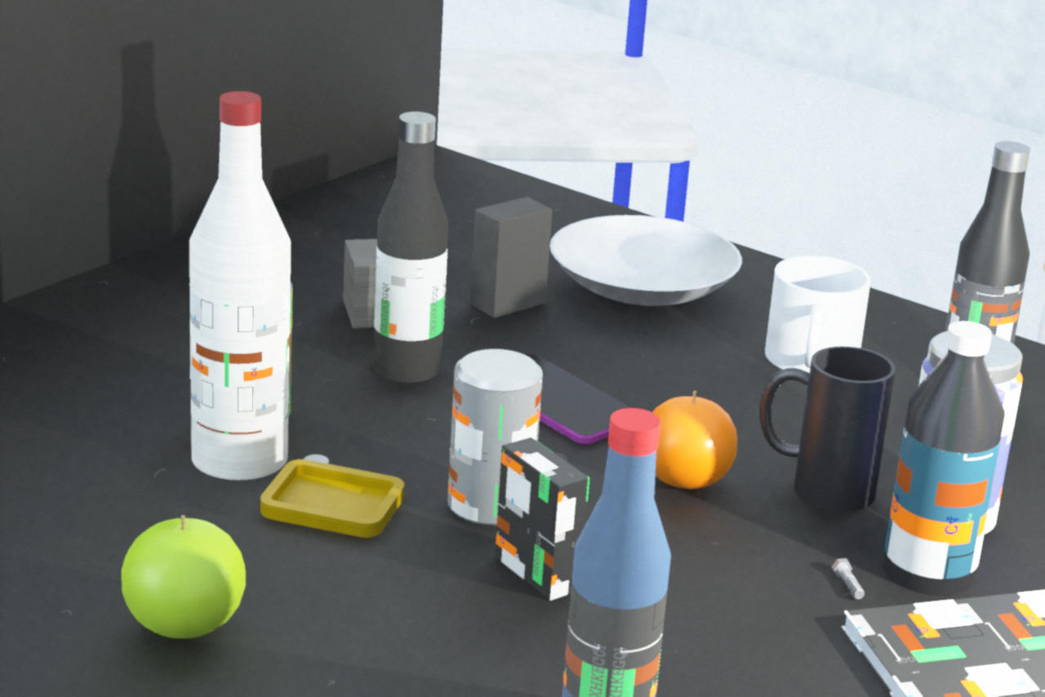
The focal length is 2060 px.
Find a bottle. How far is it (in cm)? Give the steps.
Location: (620, 573)
Edges: (575, 550), (669, 558)
Size in pixels = √((669 − 575)² + (558 − 550)²) = 94 px
True size ≈ 5.8 cm
Distance = focal length × true size / size in pixels = 2060 × 5.8 / 94 = 127.1 cm
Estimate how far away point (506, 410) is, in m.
1.524
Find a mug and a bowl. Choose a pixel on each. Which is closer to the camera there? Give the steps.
Mug: at (837, 426), depth ≈ 159.3 cm
Bowl: at (645, 259), depth ≈ 204.5 cm
Comparison: 159.3 < 204.5
Closer: mug
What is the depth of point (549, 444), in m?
1.695
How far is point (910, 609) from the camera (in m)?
1.475
